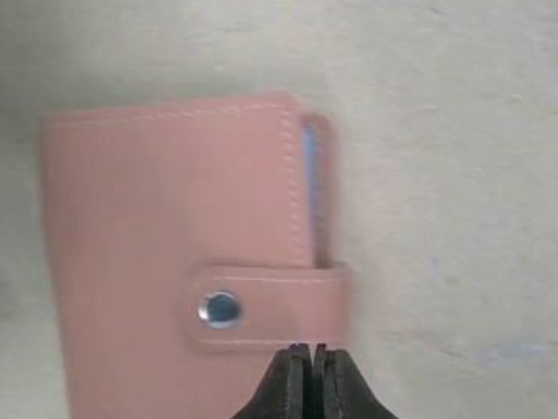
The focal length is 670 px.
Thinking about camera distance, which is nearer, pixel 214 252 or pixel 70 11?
pixel 214 252

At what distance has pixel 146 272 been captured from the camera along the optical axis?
17.3 cm

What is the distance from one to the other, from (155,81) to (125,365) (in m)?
0.08

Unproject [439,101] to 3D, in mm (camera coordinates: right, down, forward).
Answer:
(46, -31, 188)

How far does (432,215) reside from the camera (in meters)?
0.19

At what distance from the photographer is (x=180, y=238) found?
0.17 meters

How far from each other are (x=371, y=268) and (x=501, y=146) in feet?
0.17

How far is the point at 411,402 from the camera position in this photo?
0.20 metres

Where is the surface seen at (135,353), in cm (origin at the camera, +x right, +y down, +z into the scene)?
(-3.7, 3.7, 17.7)

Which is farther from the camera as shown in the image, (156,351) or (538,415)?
(538,415)

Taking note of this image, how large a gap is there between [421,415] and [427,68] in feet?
0.34

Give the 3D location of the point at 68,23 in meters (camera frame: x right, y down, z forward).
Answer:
(-0.059, -0.052, 0.192)

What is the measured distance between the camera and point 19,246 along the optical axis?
0.20m

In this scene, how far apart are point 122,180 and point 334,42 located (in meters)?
0.07

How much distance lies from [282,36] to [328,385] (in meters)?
0.11

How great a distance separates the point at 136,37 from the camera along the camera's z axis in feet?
0.63

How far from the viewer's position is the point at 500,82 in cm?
18.6

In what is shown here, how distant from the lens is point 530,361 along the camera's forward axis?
0.647 feet

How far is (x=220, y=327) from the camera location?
0.562 feet

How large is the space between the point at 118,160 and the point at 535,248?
12.0cm
